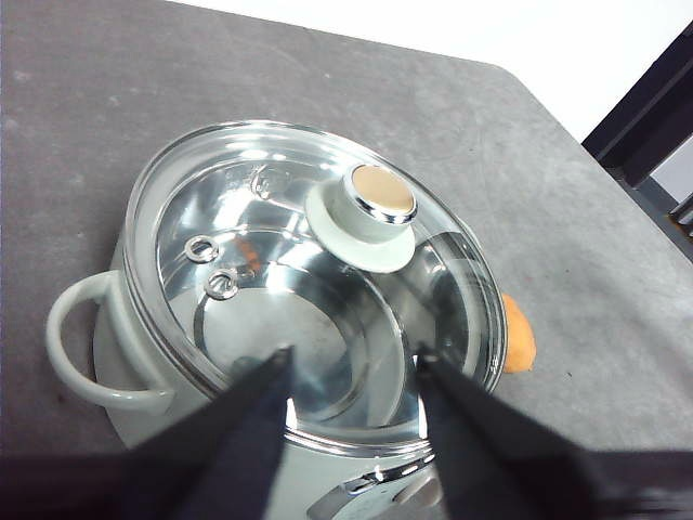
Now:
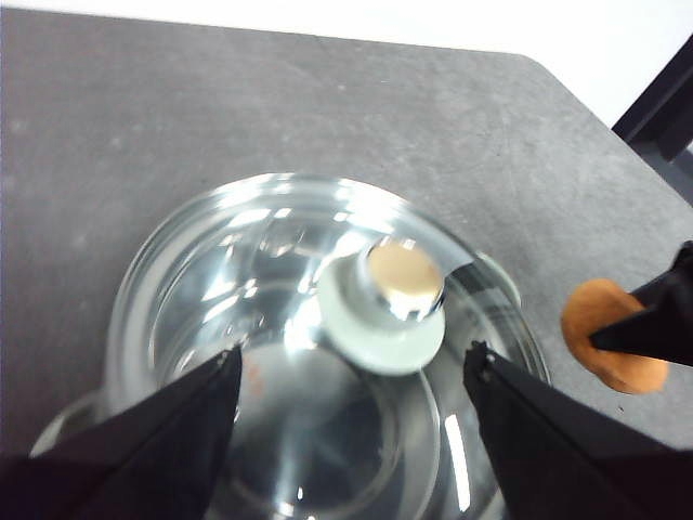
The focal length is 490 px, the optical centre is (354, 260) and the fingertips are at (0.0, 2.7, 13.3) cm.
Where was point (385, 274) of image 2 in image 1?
[367, 189]
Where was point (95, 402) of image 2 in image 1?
[110, 286]
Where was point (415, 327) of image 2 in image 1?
[388, 240]
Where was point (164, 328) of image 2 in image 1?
[168, 242]
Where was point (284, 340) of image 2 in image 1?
[266, 284]
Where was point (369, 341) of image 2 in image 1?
[351, 245]
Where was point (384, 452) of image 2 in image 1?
[354, 373]
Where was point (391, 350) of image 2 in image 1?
[368, 255]
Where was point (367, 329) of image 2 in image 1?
[349, 238]
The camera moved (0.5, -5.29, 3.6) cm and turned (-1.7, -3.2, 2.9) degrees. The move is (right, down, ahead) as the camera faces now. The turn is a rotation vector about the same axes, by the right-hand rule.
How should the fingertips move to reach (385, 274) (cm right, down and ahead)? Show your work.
Same point in image 1: (367, 189)
Lens distortion: small
With the camera's turn undone = (367, 189) rotated by (1.7, 3.2, -2.9) degrees = (391, 173)
Shift in y = 173 - 274 = -101 px
Pixels from centre = 173 - 260 = -87 px
Depth = (focal length * move down - pixels from centre * move ahead) / shift = (490 * (-5.29) - (-87) * 3.6) / (-101) = (-2592.1 - (-313.2)) / (-101) = -2278.9 / (-101) = 22.6 cm
Right of the camera = (x - centre x) * depth / focal length = (385 - 354) * 22.6 / 490 = 1.4 cm
Down from the camera = (y - centre y) * depth / focal length = (274 - 260) * 22.6 / 490 = 0.6 cm
Offset = (right, down, depth) - fingertips = (1.4, 0.6, 22.6) - (0.0, 2.7, 13.3) = (1.4, -2.1, 9.3) cm
Is that point where the fingertips would close? no
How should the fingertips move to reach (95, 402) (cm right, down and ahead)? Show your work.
Same point in image 1: (110, 286)
Lens distortion: small
With the camera's turn undone = (110, 286) rotated by (1.7, 3.2, -2.9) degrees = (145, 282)
Shift in y = 282 - 402 = -120 px
Pixels from centre = 282 - 260 = 22 px
Depth = (focal length * move down - pixels from centre * move ahead) / shift = (490 * (-5.29) - 22 * 3.6) / (-120) = (-2592.1 - 79.2) / (-120) = -2671.3 / (-120) = 22.3 cm
Right of the camera = (x - centre x) * depth / focal length = (95 - 354) * 22.3 / 490 = -11.8 cm
Down from the camera = (y - centre y) * depth / focal length = (402 - 260) * 22.3 / 490 = 6.5 cm
Offset = (right, down, depth) - fingertips = (-11.8, 6.5, 22.3) - (0.0, 2.7, 13.3) = (-11.8, 3.8, 9.0) cm
Is that point where the fingertips would close? no
